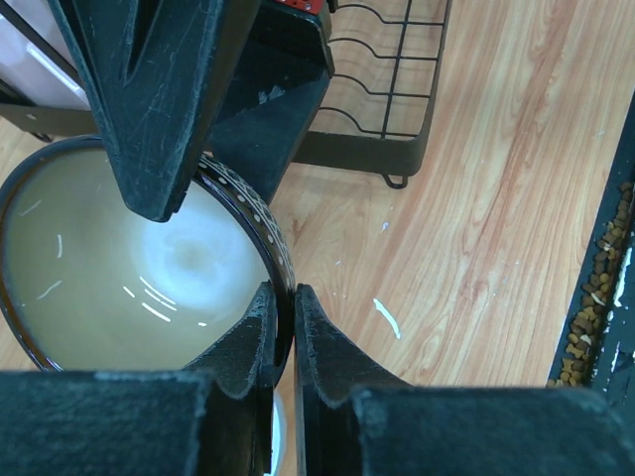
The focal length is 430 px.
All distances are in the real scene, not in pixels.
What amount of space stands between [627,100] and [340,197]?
0.753 feet

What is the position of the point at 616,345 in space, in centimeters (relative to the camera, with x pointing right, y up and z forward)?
(19.5, -7.1, 28.9)

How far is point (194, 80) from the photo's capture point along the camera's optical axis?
9.9cm

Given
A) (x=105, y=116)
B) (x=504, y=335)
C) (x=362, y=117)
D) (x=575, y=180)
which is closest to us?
(x=105, y=116)

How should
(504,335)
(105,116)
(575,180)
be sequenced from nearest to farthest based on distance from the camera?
1. (105,116)
2. (504,335)
3. (575,180)

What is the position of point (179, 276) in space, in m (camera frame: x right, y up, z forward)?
(-0.054, -0.015, 0.163)

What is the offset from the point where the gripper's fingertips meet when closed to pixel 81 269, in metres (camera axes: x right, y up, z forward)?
(-0.080, 0.007, 0.009)

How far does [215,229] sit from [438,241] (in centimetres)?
22.0

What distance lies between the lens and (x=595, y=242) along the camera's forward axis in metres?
0.313

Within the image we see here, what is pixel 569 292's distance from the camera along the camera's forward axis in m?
0.304

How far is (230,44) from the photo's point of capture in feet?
0.334

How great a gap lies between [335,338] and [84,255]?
0.366ft

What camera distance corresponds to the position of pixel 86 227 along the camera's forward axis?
0.153 m

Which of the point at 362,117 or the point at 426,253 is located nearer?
the point at 426,253

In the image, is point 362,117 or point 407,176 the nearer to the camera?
point 407,176

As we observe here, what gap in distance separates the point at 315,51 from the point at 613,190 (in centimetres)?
26.2

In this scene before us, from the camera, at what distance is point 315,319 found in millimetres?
107

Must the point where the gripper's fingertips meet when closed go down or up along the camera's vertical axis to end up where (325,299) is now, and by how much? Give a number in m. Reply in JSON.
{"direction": "down", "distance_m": 0.029}

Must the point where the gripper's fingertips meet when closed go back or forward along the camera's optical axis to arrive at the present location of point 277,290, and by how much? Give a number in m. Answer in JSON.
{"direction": "back", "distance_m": 0.020}

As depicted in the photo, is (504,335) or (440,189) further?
(440,189)

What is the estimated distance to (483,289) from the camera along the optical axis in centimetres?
31.4

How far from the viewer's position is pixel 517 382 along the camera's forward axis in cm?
29.2

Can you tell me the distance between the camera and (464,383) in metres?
0.297

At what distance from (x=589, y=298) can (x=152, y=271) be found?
0.288m

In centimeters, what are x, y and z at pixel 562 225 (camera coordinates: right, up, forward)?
(17.6, 0.9, 31.8)

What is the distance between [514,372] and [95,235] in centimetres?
27.2

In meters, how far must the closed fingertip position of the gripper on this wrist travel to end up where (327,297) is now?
0.186
